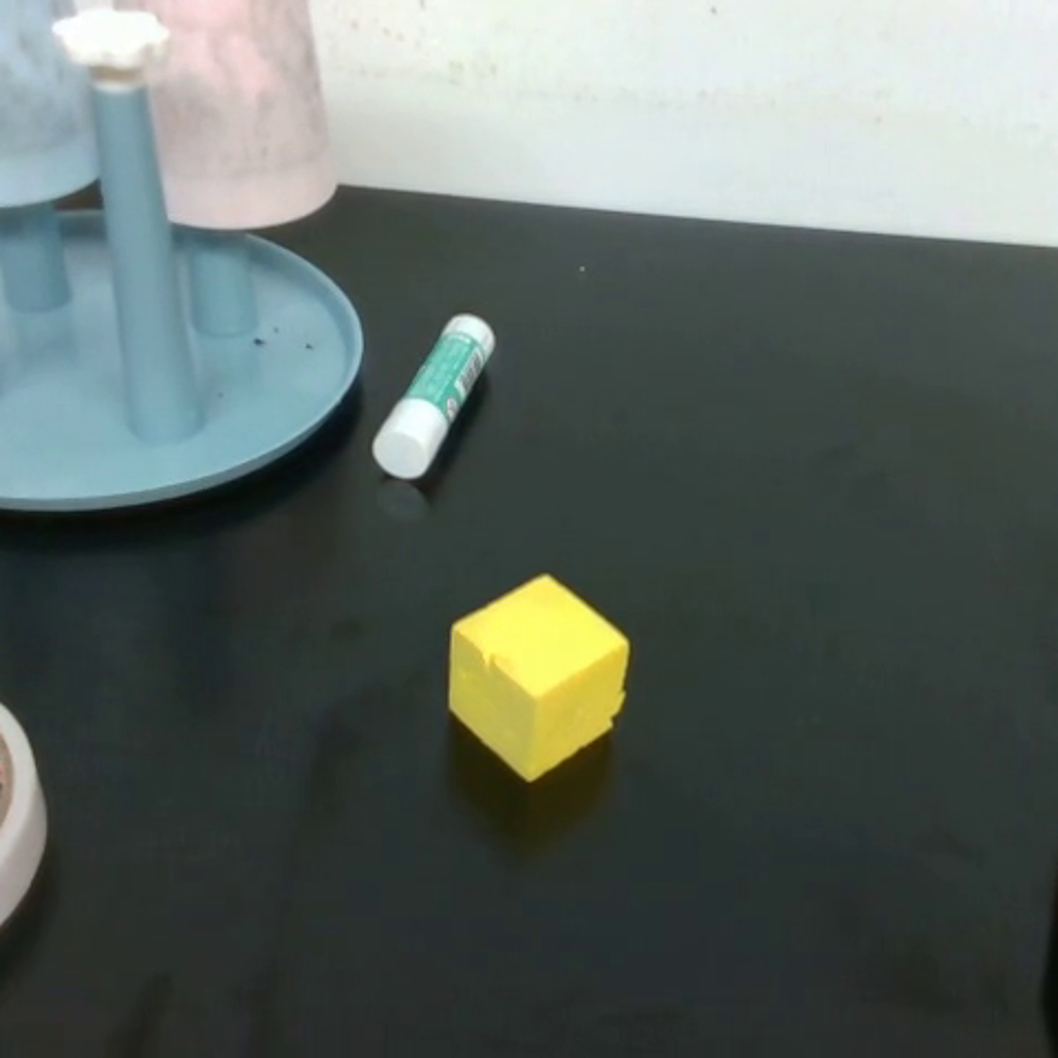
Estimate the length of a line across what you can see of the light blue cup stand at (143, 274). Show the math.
Real span ≈ 12.1 cm
Endpoints: (143, 89), (143, 503)
Apparent span = 503 - 89 = 414 px
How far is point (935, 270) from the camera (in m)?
0.601
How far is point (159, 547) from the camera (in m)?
0.403
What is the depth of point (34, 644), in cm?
36.7
